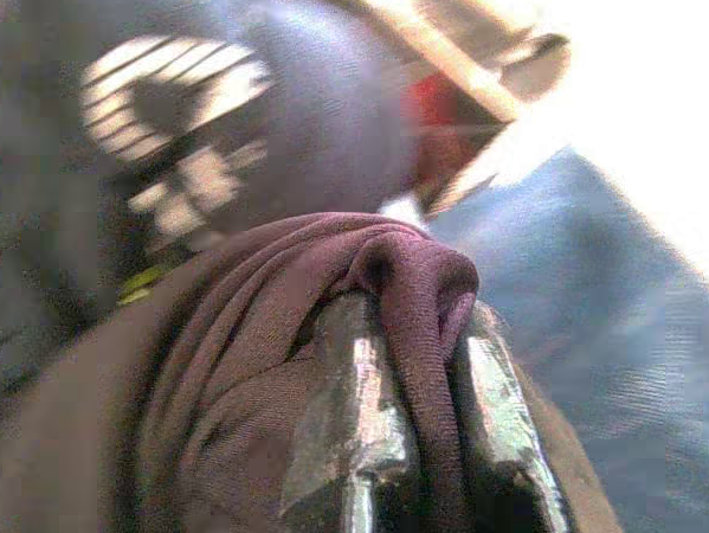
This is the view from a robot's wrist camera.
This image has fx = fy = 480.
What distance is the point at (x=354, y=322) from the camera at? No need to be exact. It's roughly 76 millimeters from the lens.
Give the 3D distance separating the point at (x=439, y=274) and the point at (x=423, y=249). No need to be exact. I'd say 5 millimeters.
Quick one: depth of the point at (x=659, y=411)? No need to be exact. The camera is 270 millimeters from the point at (x=659, y=411).
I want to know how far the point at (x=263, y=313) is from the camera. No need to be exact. Close to 100 millimeters.
